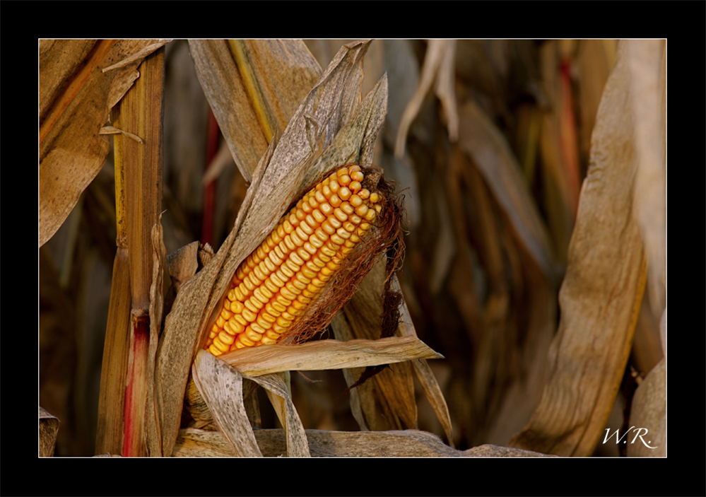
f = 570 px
Prompt: Given the papery husk leaf at (596, 290) and the dried husk at (273, 203), return the one closer to the camera.
Response: the dried husk

Prompt: Report the point-to-point distance between the corn cob at (295, 261) and the dried husk at (273, 203).
Response: around 40 mm

Prompt: How wide is the corn cob, so I know how far to open the claw?
Response: around 44 mm

